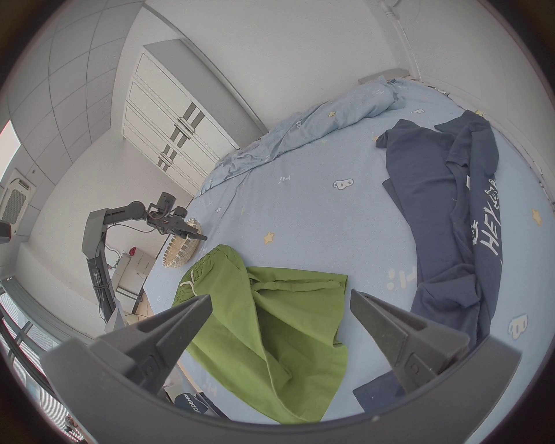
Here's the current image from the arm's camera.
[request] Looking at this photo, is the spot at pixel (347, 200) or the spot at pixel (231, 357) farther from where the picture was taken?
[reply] The spot at pixel (347, 200).
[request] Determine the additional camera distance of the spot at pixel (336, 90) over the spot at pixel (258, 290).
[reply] Roughly 30.1 inches.
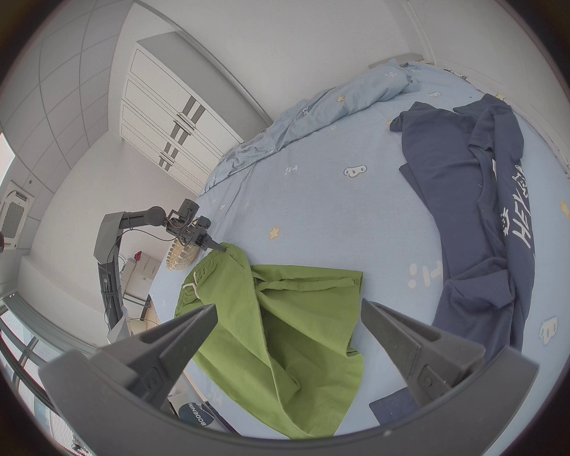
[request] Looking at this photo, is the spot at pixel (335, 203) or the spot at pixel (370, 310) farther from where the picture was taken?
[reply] The spot at pixel (335, 203).
